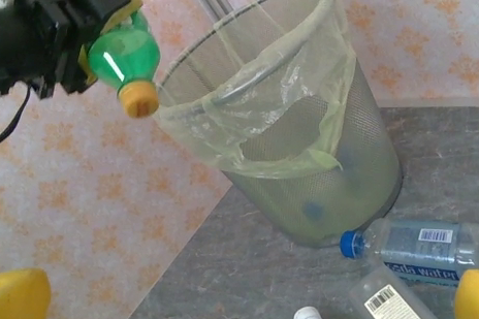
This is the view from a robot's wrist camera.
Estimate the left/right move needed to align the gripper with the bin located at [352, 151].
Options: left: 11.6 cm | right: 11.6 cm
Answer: right: 11.6 cm
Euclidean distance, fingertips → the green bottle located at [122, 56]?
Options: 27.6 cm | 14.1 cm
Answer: 27.6 cm
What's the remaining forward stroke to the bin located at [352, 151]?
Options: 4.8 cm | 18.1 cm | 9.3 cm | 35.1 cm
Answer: 35.1 cm
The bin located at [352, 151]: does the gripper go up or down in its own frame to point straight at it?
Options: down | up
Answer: down
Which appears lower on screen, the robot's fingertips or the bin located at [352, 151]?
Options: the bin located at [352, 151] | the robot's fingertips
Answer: the robot's fingertips
